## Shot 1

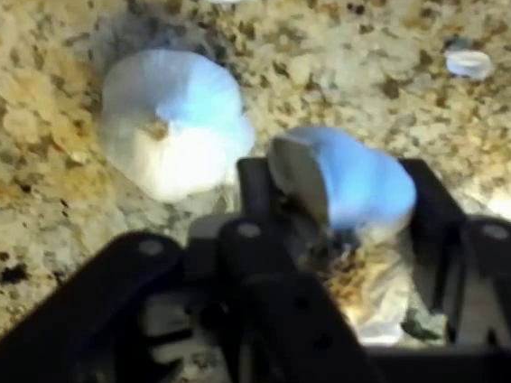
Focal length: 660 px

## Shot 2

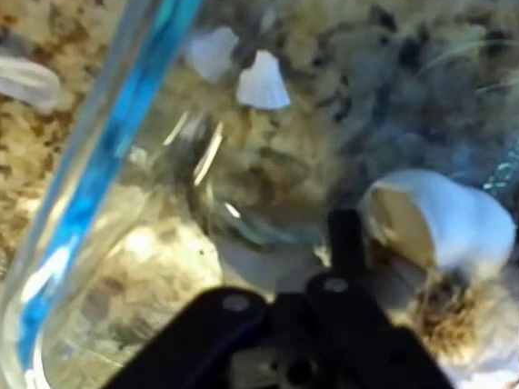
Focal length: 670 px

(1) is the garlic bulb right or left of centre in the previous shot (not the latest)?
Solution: Left.
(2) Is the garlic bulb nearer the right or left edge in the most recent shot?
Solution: Right.
